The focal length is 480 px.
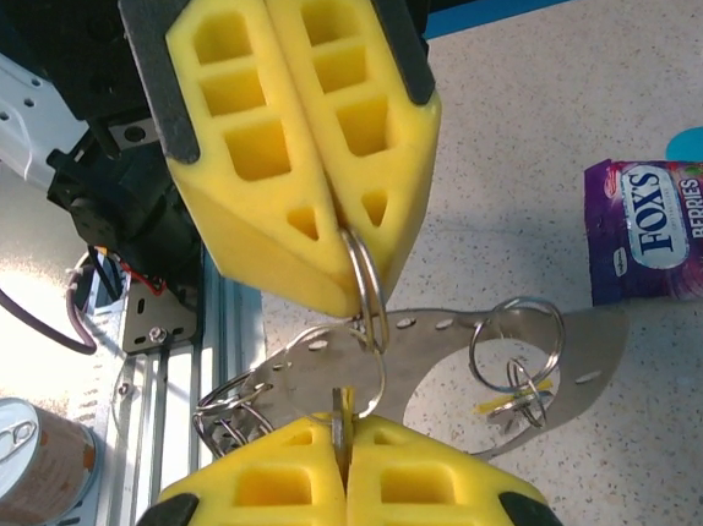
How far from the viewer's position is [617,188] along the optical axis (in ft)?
1.263

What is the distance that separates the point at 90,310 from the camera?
44.3 centimetres

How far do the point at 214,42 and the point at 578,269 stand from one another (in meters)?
0.353

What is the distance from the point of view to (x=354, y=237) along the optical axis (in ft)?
0.264

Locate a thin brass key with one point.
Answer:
(338, 407)

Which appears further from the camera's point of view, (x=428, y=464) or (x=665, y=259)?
(x=665, y=259)

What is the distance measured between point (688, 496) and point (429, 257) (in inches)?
9.06

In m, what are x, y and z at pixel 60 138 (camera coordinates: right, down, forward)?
(-0.199, -0.085, 0.320)

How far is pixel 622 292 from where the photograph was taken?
1.135 ft

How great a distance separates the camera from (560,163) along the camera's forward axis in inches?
17.26

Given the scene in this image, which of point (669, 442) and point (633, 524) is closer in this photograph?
point (633, 524)

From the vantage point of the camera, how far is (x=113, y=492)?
0.342 meters

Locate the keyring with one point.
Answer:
(477, 359)

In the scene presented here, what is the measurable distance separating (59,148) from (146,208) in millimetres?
68

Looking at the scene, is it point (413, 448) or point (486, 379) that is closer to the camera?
point (413, 448)

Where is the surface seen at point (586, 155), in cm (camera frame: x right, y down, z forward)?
(21.3, -9.8, 43.9)

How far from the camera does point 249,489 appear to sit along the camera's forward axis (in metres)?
0.070

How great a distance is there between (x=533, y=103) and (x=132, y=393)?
18.25 inches

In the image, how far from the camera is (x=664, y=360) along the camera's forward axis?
1.071 feet
